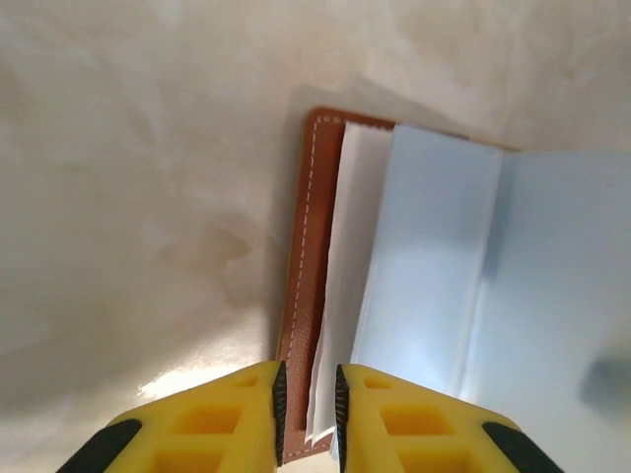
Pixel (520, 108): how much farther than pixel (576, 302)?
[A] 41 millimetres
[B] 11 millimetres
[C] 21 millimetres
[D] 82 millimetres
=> A
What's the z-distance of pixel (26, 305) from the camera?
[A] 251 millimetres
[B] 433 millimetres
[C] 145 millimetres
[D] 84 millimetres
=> D
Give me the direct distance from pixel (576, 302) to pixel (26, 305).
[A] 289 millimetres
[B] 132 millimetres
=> B
